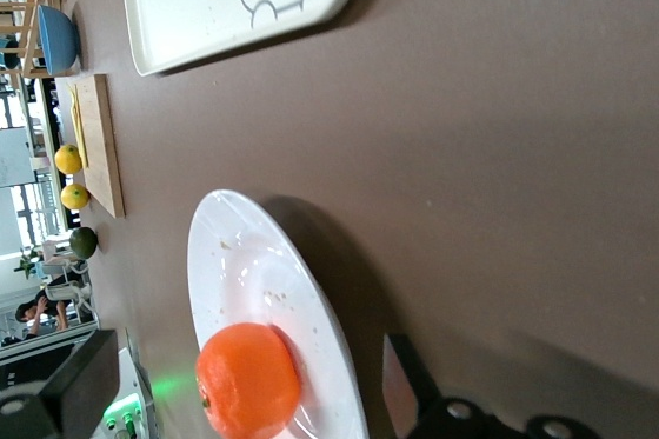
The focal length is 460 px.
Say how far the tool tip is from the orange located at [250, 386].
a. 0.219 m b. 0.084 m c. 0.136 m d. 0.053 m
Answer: c.
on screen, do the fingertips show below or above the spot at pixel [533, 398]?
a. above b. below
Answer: a.
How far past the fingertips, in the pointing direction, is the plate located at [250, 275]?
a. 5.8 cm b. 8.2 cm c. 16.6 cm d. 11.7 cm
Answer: c.
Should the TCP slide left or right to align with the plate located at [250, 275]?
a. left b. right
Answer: a.
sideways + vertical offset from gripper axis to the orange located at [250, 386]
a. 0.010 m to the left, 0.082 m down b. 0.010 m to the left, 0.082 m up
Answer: a.
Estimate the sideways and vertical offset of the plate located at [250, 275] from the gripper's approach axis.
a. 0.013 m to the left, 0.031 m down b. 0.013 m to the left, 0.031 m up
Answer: a.
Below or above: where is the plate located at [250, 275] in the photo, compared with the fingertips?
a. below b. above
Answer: b.
